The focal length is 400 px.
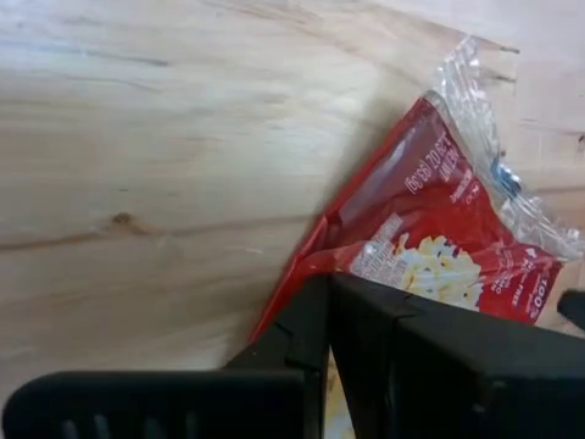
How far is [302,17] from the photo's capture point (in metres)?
0.096

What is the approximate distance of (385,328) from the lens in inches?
2.62

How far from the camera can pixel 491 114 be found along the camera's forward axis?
0.138 meters

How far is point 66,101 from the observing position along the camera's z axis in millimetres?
73

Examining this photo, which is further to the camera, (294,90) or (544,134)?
(544,134)

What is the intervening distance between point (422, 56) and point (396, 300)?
0.267 ft

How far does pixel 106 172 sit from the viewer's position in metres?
0.079

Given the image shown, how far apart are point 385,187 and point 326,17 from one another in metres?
0.047

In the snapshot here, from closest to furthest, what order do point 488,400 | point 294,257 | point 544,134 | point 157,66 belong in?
point 488,400 → point 157,66 → point 294,257 → point 544,134

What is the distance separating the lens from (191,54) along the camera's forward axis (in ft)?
0.274

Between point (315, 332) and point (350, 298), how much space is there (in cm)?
1.6

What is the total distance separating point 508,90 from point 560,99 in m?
0.034

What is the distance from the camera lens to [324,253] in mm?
106

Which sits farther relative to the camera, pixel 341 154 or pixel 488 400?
pixel 341 154

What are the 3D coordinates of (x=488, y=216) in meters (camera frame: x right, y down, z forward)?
(0.067, -0.001, 0.136)

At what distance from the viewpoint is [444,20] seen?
12.4cm

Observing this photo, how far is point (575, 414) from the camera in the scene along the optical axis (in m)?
0.035

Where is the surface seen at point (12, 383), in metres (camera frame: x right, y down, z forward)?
(-0.057, 0.033, 0.078)

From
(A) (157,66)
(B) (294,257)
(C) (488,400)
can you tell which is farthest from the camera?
(B) (294,257)

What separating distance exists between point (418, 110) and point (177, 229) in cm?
7.5

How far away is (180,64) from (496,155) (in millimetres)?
110

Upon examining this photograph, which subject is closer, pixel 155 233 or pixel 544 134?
pixel 155 233

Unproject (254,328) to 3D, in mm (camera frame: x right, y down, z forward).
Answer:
(-10, 28, 101)
